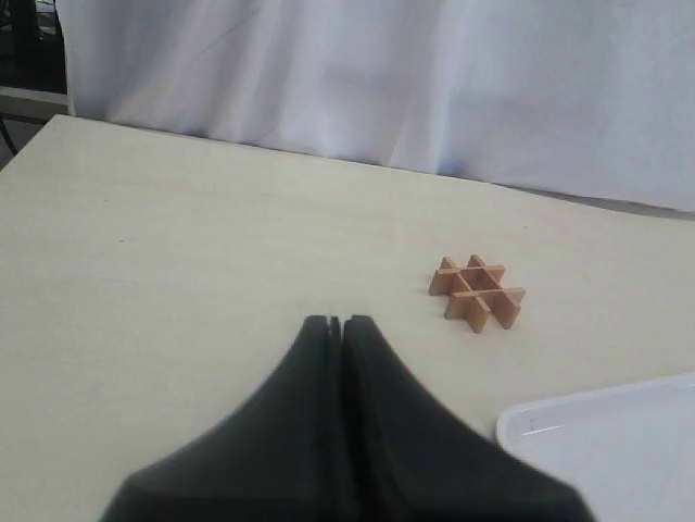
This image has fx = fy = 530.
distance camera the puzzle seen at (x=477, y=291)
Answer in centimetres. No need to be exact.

Approximately 45 centimetres.

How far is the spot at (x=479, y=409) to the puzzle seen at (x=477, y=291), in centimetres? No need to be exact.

It's about 11 centimetres.

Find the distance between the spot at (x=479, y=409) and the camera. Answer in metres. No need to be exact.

0.36 metres from the camera.

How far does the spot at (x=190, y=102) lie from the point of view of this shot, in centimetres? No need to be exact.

The depth is 63 centimetres.

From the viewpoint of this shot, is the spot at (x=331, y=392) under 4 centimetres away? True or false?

False.

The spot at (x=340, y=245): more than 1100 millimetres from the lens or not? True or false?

False.

